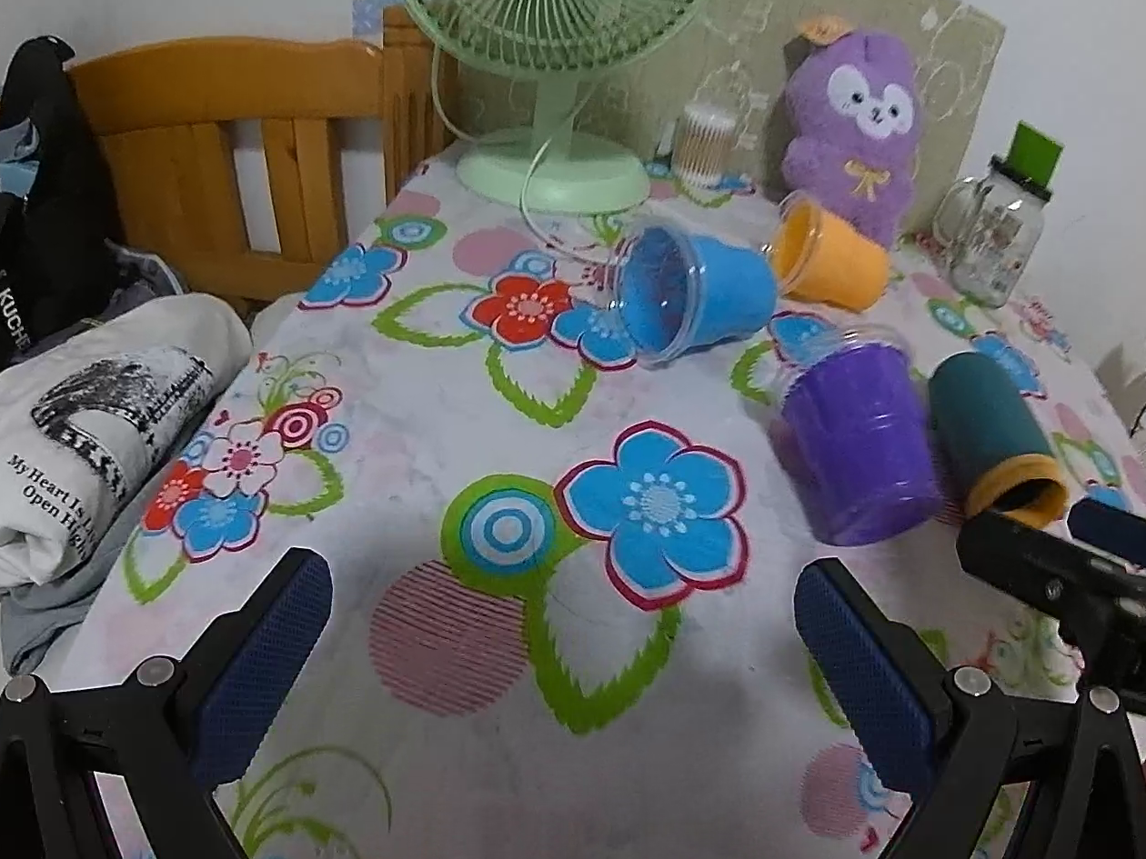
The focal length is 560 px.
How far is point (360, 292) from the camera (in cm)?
32.6
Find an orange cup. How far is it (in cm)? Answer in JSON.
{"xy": [819, 257], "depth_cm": 33.8}
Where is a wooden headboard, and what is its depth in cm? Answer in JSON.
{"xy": [156, 105], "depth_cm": 50.9}
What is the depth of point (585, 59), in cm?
33.4
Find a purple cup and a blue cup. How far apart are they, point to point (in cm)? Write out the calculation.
Purple cup: pixel (849, 434), depth: about 21.4 cm
Blue cup: pixel (662, 311), depth: about 31.3 cm
Difference in the image plane: about 9.1 cm
Depth difference = 31.3 - 21.4 = 9.9 cm
Straight-line distance = sqrt(difference in the image plane^2 + depth difference^2) = sqrt(9.1^2 + 9.9^2) = 13.4 cm
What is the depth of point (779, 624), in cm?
19.9
